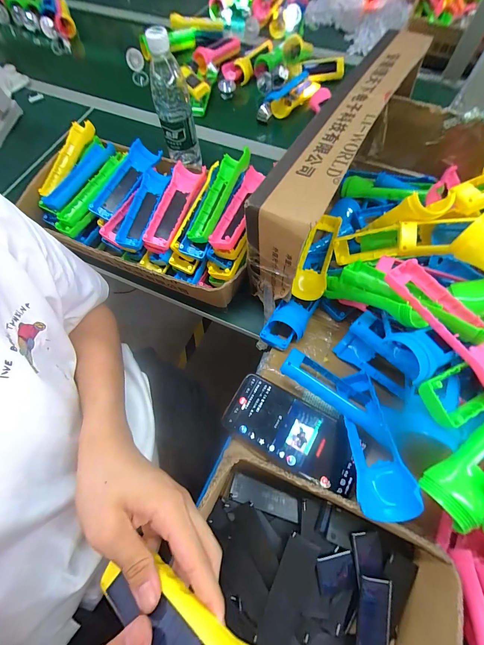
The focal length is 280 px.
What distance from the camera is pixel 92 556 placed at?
11.43 inches

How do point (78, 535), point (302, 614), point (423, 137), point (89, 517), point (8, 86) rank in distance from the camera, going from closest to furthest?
point (89, 517) → point (302, 614) → point (78, 535) → point (423, 137) → point (8, 86)

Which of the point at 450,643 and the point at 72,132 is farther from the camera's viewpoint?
the point at 72,132

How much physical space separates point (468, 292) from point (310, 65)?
2.703 ft

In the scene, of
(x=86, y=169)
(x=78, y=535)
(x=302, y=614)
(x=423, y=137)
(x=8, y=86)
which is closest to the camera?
(x=302, y=614)

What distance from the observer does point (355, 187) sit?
19.88 inches

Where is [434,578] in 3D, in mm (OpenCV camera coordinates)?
(170, 226, 244)

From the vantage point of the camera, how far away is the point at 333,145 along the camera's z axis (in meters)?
0.322

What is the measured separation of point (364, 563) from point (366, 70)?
58.8 cm

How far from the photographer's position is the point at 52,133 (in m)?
0.762

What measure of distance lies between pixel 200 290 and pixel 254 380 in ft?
0.508

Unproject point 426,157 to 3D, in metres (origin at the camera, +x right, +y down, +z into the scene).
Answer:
(0.330, -0.294, 0.493)

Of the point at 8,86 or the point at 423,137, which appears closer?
the point at 423,137

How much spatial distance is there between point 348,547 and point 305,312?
268mm

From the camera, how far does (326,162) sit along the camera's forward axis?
30.8 cm

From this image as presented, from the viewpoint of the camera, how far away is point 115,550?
196mm

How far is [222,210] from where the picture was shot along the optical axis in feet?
1.341

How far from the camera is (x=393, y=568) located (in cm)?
26.4

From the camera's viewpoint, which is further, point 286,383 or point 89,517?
point 286,383

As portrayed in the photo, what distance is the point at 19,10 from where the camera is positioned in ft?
3.002

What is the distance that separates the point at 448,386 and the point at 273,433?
0.627 ft

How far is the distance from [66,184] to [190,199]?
248 mm

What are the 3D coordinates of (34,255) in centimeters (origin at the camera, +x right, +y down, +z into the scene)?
(-19.4, -6.3, 25.8)
